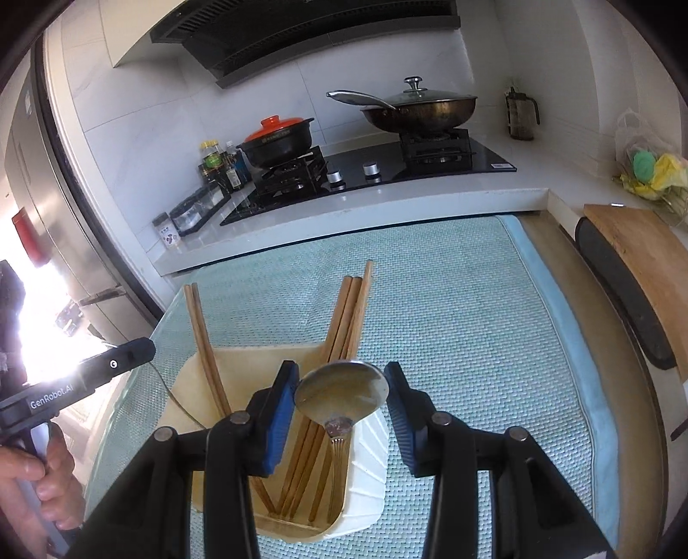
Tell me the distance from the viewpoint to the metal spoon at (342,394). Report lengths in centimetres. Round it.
10
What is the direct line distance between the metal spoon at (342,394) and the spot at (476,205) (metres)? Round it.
0.45
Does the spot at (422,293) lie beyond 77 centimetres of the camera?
No.
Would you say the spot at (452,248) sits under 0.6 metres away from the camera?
Yes.
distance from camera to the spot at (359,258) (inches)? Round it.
17
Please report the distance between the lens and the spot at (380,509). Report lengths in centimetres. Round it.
16
